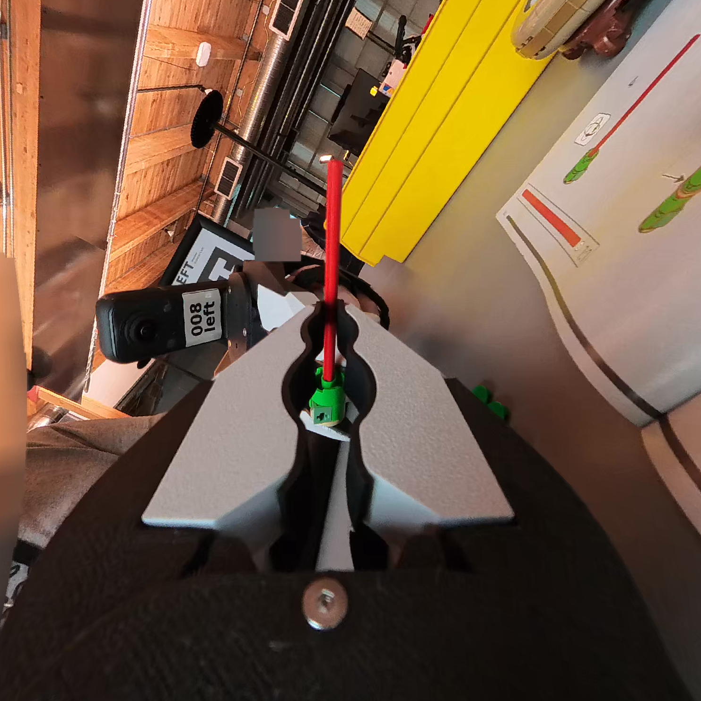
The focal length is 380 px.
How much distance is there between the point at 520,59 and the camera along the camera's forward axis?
31.8 cm

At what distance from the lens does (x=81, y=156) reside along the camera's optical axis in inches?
110.53

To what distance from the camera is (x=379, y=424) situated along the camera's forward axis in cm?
8.3

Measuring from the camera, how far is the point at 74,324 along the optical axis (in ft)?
13.61

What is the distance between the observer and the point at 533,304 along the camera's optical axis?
6.95 inches

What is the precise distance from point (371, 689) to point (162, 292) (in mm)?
246

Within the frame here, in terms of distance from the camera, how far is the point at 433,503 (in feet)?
0.22

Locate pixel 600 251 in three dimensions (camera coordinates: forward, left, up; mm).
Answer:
(141, -90, 37)

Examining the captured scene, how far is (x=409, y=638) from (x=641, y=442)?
0.09 metres

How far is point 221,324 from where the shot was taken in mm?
283

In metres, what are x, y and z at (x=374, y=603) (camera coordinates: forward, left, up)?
(0.052, -0.003, -0.033)

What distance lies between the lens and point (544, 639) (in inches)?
1.95

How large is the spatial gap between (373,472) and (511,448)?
0.03 m

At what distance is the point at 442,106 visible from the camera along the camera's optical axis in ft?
1.12

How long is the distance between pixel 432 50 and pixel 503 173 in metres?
0.13

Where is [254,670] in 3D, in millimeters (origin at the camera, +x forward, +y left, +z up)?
(45, 11, -37)

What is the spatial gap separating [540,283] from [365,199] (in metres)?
0.27
